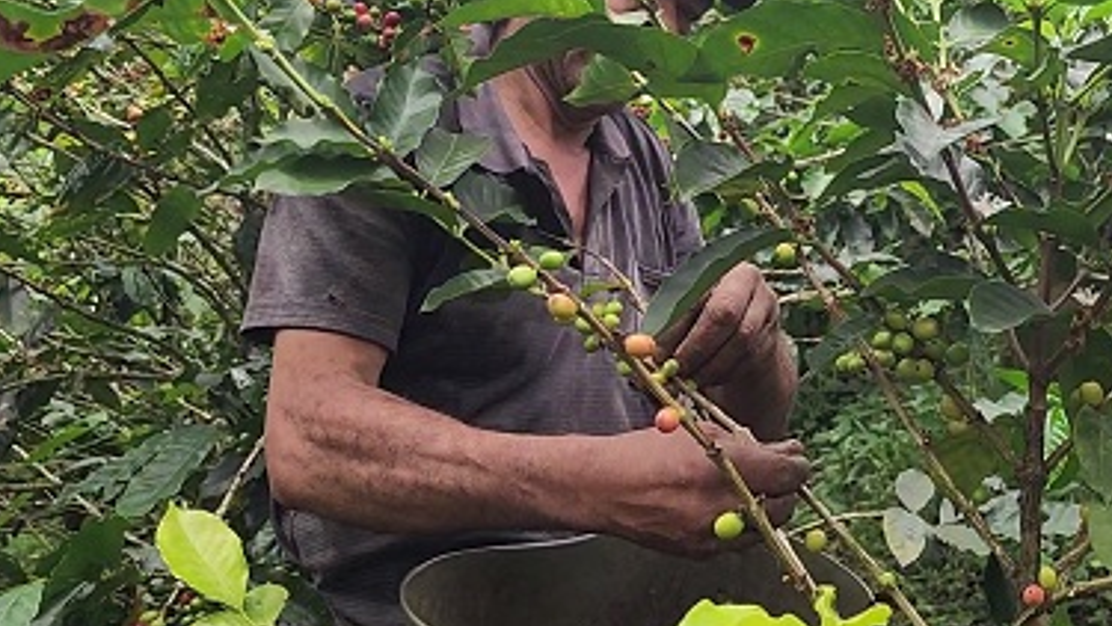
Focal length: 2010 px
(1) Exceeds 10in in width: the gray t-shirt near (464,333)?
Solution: Yes
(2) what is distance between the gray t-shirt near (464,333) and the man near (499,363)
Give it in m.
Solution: 0.05m
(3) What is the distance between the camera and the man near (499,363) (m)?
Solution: 1.80m
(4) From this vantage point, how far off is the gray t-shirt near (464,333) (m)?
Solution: 1.77m
